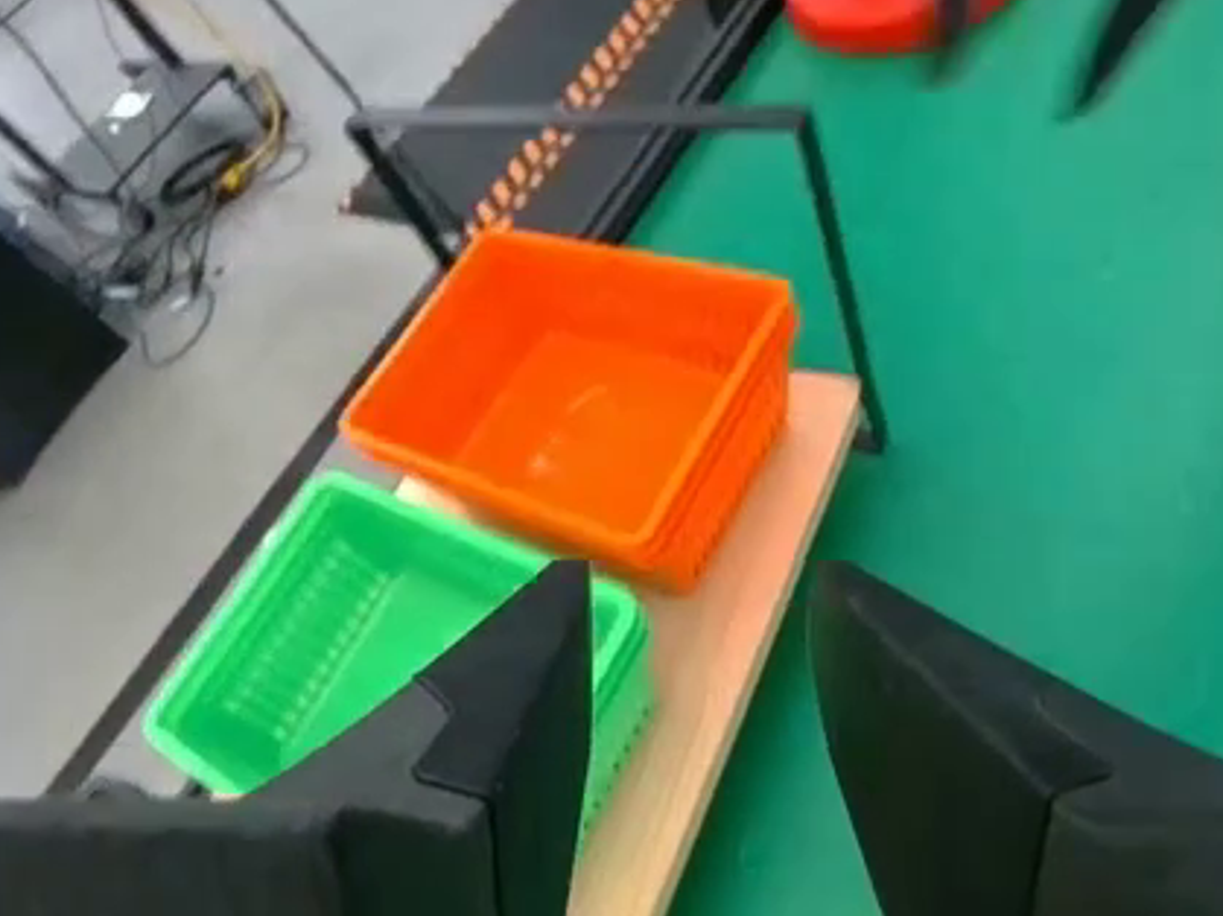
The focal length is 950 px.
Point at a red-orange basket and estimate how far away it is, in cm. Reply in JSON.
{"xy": [579, 389], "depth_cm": 42.4}
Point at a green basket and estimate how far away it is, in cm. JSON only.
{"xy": [377, 576], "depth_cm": 39.1}
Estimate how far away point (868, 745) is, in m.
0.085
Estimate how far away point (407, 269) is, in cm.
206.5
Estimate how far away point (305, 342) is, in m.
2.050
